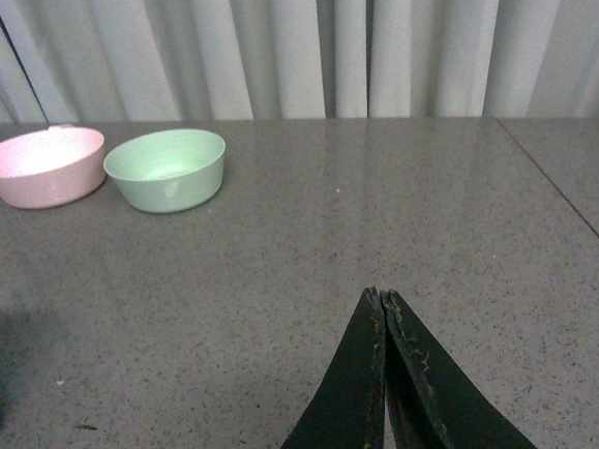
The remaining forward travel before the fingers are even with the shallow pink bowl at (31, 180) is 273 mm.
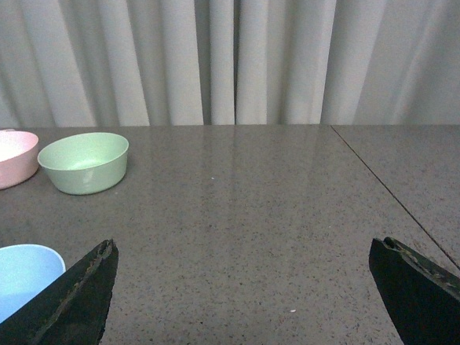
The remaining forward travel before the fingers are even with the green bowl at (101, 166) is 270 mm.
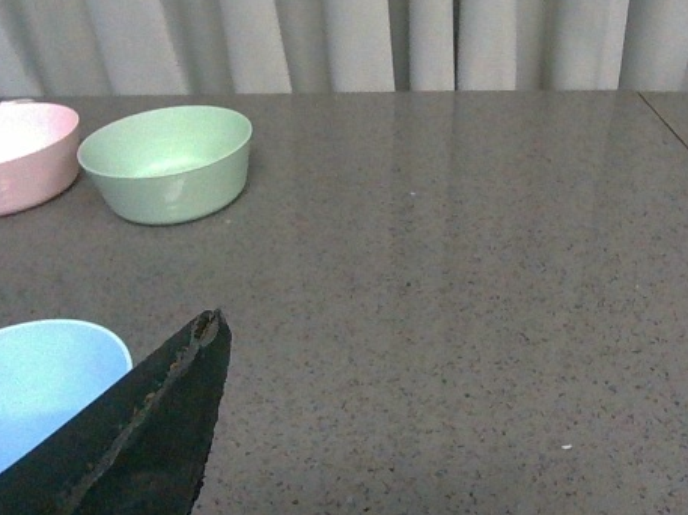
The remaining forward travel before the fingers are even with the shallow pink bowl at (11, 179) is 281 mm.
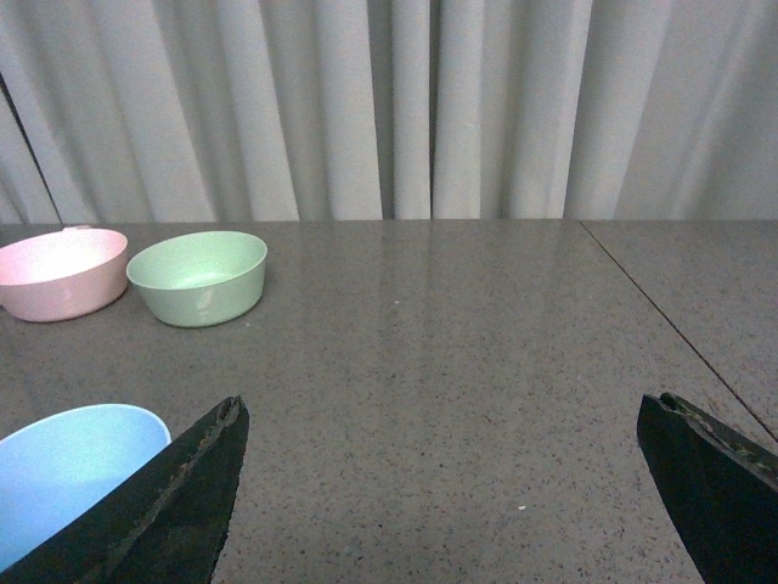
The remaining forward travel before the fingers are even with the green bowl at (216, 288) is 265 mm.
